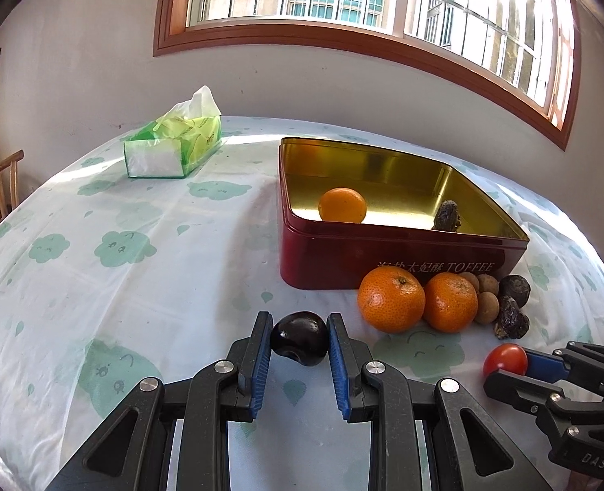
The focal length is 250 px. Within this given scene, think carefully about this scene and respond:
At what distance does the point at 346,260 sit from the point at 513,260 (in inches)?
6.98

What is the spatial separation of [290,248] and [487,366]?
0.144 metres

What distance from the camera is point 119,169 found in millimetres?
286

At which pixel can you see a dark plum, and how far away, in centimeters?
(299, 339), 10.6 centimeters

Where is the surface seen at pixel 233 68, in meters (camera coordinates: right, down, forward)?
(-0.198, -0.524, 0.582)

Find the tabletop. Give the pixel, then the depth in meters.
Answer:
(134,304), 0.131 meters

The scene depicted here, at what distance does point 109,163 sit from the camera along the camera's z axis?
30.9 centimetres

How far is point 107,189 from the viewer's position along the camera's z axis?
0.789 ft

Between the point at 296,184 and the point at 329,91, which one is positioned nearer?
the point at 296,184

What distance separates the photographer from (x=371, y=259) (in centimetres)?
14.9

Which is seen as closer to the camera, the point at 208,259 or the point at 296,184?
the point at 208,259

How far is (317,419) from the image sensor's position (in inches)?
3.83

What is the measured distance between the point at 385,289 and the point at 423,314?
42 mm

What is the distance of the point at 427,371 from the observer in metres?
0.120

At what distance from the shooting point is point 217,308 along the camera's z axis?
0.141 m

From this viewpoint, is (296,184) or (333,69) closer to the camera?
(296,184)

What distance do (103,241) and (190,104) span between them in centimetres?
20.4

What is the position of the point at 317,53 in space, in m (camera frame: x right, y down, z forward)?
(0.045, -0.532, 0.543)

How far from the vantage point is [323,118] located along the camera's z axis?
0.661m

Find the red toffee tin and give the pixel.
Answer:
(378, 260)
